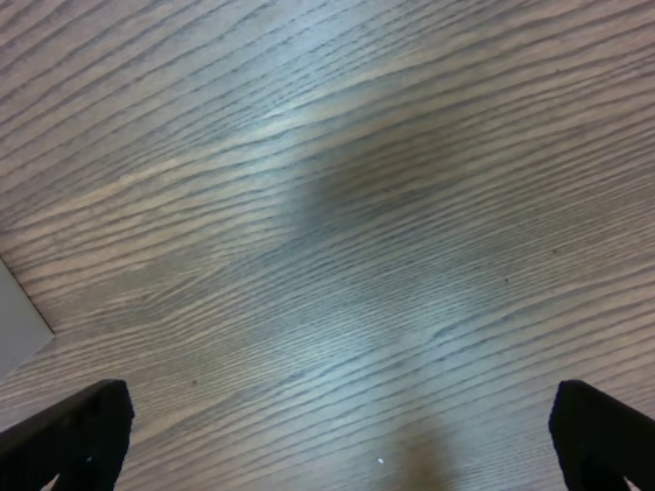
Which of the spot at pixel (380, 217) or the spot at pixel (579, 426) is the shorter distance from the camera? The spot at pixel (579, 426)
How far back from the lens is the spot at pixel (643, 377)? 11.6 in
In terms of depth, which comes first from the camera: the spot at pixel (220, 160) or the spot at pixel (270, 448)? The spot at pixel (220, 160)
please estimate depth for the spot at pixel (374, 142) 9.8 in
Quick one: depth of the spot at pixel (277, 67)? 9.3 in
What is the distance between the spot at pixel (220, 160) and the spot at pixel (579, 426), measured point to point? 8.7 in
